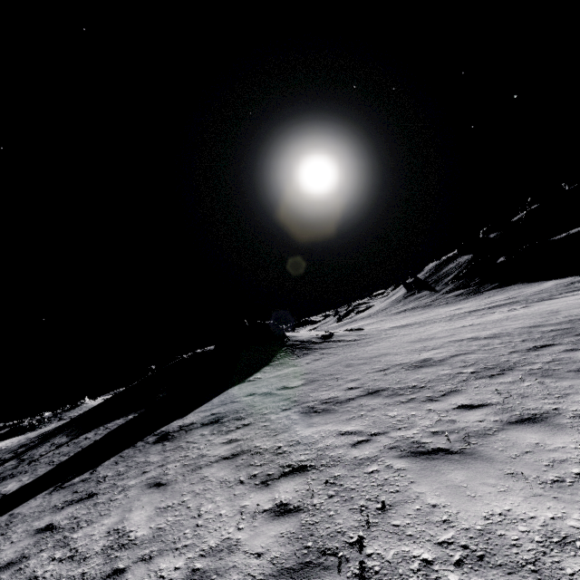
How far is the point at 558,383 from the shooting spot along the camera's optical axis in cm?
574

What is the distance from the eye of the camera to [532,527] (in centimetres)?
272

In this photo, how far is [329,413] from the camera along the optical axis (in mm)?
7680

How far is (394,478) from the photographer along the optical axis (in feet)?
13.3

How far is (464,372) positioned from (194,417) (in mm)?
10209

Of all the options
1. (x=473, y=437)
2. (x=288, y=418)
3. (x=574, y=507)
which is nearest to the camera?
(x=574, y=507)

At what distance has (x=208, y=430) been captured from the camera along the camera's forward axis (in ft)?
31.9

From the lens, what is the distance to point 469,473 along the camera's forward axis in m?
3.75

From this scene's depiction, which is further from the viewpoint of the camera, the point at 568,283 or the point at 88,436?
the point at 568,283

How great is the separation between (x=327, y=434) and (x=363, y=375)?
496 cm

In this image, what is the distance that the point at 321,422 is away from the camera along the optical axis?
7172mm

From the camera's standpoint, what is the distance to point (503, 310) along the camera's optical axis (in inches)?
798

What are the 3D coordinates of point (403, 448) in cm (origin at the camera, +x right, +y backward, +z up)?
(190, -486, -265)

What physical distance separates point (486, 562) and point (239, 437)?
6.51 metres

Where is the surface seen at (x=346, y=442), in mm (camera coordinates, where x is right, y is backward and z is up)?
(1104, -5652, -2976)

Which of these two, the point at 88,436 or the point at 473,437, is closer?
the point at 473,437

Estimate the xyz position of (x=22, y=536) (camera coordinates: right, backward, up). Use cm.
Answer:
(-574, -621, -527)

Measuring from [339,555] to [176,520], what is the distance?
3.09 metres

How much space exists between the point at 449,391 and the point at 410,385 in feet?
4.39

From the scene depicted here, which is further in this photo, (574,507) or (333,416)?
(333,416)

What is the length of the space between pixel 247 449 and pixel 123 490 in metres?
3.04

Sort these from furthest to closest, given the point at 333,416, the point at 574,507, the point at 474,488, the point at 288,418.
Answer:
the point at 288,418 > the point at 333,416 > the point at 474,488 > the point at 574,507

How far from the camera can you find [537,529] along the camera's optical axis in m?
2.69
